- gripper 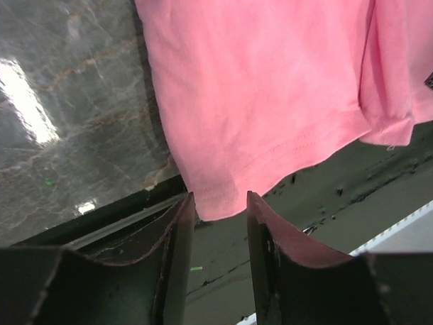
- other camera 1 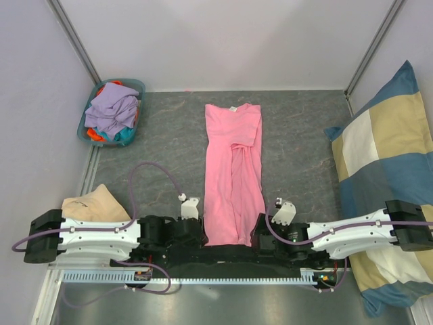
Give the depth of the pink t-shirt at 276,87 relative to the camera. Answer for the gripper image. 0.162 m from the camera.
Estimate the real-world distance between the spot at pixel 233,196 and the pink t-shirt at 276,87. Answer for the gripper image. Around 0.069 m.
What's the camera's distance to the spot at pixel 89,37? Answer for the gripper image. Somewhere near 0.126 m.
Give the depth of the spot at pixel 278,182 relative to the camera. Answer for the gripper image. 0.194 m, roughly.
